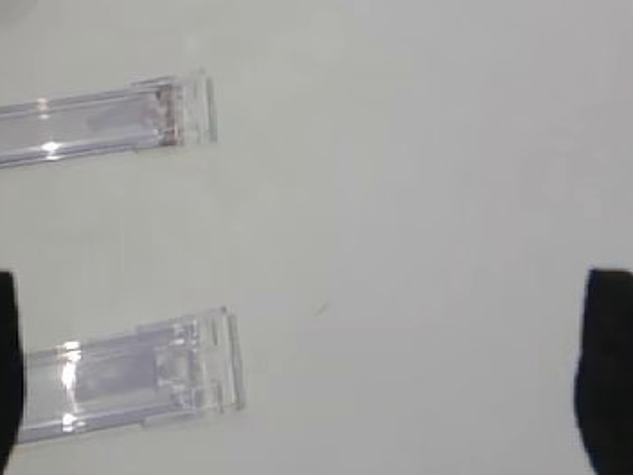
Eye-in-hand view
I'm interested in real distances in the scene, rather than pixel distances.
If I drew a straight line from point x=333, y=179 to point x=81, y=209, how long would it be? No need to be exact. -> It comes to 11 cm.
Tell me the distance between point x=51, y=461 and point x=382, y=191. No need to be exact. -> Roughly 17 cm.
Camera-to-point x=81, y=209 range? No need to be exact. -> That's 38 cm.
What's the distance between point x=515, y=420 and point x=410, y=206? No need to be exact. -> Around 10 cm, point to point.
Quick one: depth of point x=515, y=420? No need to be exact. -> 33 cm or so.
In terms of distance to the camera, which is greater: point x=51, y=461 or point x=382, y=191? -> My answer is point x=382, y=191.
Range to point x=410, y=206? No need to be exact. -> About 38 cm.
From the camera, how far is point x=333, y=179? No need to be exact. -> Its depth is about 39 cm.
